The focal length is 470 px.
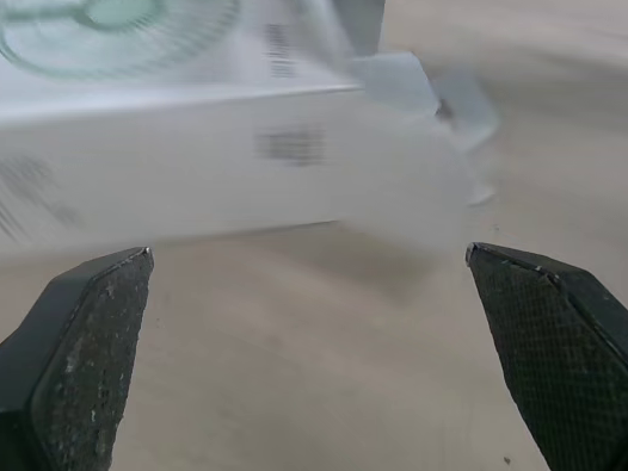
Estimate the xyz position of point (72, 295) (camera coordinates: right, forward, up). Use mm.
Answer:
(-36, 68, -9)

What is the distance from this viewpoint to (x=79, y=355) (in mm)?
64

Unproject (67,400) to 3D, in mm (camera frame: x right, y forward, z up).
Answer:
(-33, 60, -22)

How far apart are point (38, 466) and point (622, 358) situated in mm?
75

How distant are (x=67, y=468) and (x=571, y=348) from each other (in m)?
0.07

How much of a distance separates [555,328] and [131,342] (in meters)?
0.07

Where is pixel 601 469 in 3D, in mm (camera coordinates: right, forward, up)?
(39, 66, -32)

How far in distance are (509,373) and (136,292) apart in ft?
0.24

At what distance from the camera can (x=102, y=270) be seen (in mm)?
76

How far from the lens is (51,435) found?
0.06 m

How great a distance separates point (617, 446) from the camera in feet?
0.21

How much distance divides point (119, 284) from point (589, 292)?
77mm

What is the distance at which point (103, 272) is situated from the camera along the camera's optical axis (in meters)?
0.07

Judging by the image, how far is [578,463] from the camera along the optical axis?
0.07m

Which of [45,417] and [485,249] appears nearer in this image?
[45,417]

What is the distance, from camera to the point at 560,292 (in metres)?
0.07

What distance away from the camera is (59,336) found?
0.06 meters

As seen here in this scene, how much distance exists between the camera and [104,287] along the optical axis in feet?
0.24
